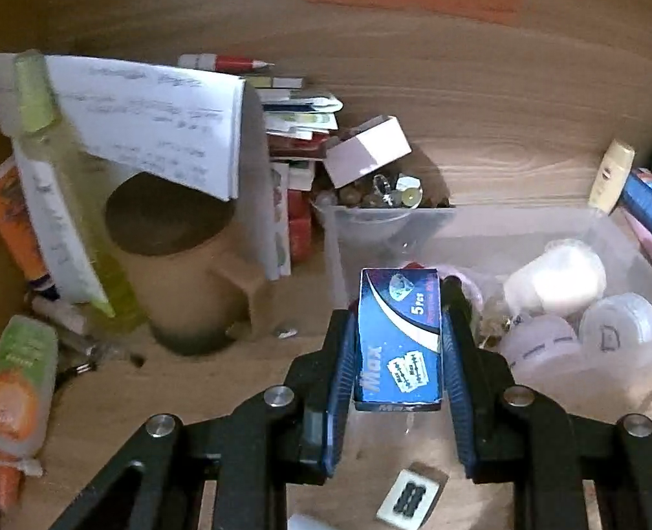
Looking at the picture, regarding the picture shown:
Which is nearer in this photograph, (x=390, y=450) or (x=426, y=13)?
(x=390, y=450)

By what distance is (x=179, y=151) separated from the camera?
7.61 inches

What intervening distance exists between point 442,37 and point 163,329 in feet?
1.11

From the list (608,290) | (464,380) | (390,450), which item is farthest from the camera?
(608,290)

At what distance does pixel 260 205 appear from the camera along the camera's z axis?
295 millimetres

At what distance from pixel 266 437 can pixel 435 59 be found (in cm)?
36.0

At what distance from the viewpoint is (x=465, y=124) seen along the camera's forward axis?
0.38 metres

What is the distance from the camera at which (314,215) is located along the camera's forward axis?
35.5cm

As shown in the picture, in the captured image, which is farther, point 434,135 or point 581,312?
point 434,135

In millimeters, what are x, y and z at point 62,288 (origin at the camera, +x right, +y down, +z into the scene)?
(-227, 26, 286)

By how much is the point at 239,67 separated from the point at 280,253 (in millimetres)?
162

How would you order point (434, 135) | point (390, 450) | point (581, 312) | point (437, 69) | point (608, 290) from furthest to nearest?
point (434, 135)
point (437, 69)
point (608, 290)
point (581, 312)
point (390, 450)

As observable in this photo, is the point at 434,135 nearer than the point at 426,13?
No

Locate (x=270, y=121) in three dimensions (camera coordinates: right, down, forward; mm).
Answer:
(-39, -94, 253)

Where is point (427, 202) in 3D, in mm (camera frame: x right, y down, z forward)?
(97, -59, 370)

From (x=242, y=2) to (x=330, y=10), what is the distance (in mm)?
77

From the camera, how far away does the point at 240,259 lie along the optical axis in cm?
23.0

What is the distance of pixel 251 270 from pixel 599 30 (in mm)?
420

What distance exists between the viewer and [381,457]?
22.6 centimetres

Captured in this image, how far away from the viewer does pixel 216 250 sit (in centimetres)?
22.6

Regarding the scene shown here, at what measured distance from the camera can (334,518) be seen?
19.8 cm

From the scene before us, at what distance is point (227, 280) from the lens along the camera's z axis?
0.801 feet

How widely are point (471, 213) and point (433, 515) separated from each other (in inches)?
8.79
